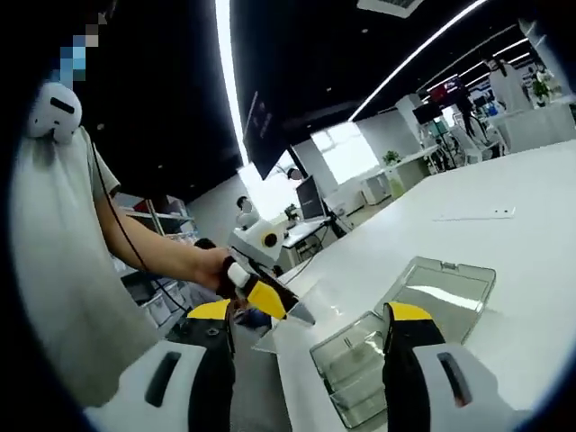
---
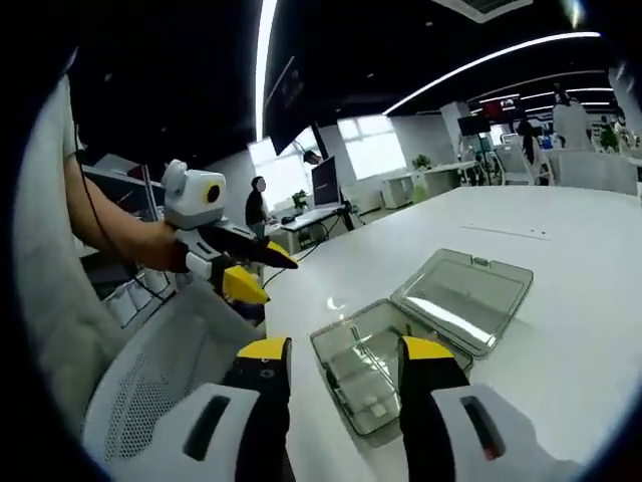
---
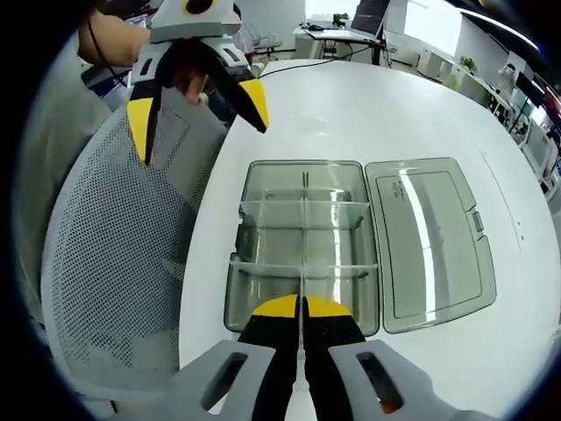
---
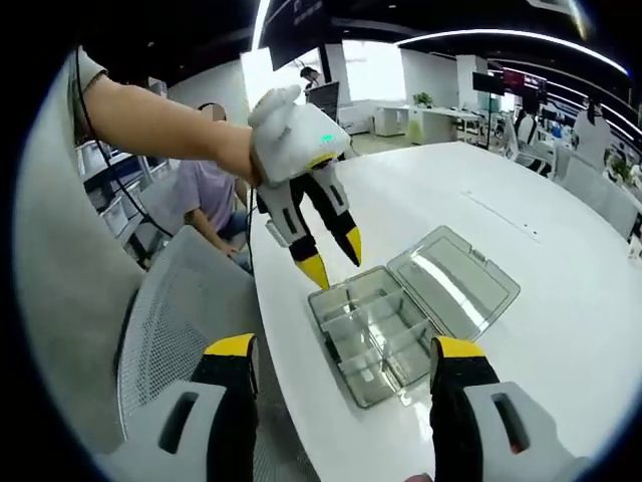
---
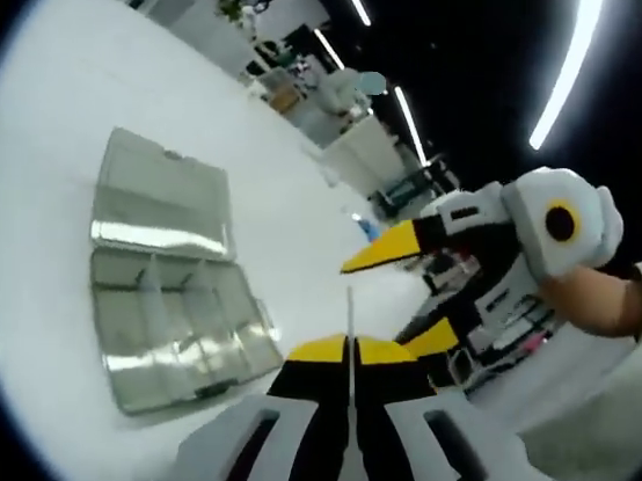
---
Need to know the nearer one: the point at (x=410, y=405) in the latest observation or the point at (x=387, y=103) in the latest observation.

The point at (x=410, y=405) in the latest observation.

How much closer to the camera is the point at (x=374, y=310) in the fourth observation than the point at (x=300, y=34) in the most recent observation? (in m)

2.59m.

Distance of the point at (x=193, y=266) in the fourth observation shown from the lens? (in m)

0.26m.

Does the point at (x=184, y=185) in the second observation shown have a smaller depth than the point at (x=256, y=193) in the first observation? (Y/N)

Y.

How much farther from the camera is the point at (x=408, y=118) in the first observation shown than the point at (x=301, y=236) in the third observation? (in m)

4.40m.

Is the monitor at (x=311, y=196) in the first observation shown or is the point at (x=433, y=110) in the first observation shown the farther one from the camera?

The point at (x=433, y=110) in the first observation shown.

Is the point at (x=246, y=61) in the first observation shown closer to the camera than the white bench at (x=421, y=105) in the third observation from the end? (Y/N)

N.

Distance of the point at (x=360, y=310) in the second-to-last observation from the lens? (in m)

0.25m.

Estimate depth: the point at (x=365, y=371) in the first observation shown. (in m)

0.19m.

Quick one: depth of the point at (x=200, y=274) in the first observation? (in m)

0.28m.

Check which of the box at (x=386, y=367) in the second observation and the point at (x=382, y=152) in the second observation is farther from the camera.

The point at (x=382, y=152) in the second observation.

